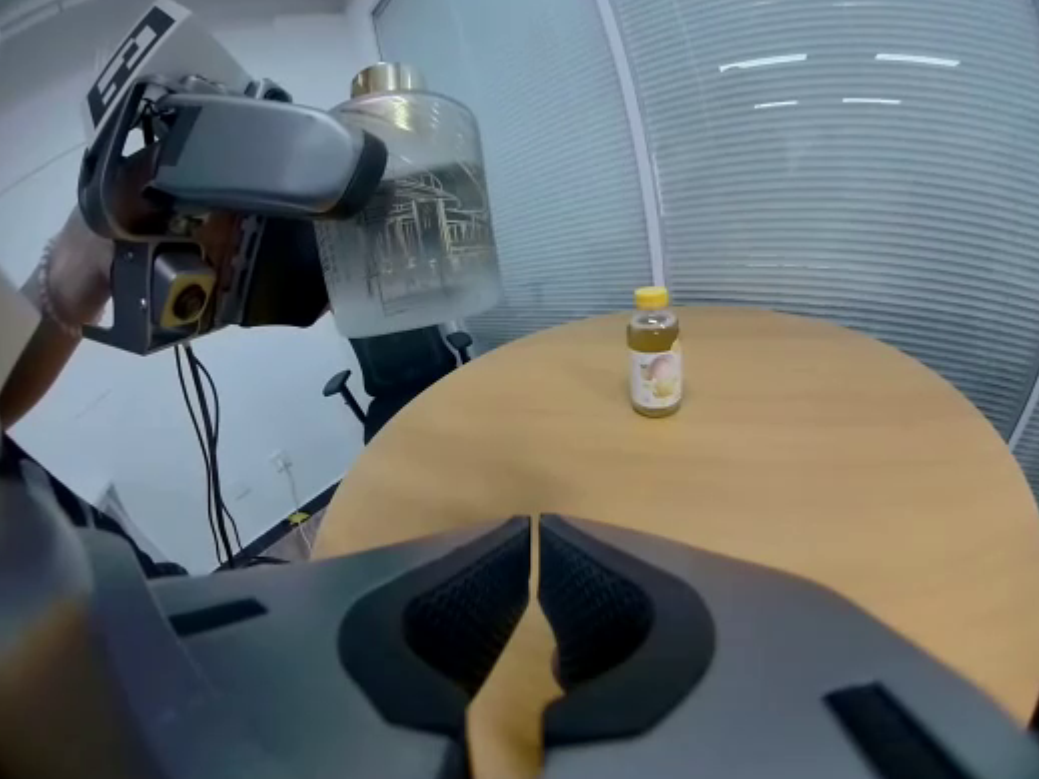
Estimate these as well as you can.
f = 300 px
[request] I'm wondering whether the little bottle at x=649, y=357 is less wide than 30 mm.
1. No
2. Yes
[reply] 1
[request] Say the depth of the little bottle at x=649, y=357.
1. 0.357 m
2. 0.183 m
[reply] 1
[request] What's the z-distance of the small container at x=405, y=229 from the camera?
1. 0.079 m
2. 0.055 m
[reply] 1
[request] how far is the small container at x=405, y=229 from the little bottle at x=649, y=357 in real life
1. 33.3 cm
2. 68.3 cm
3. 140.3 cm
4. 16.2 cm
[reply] 1
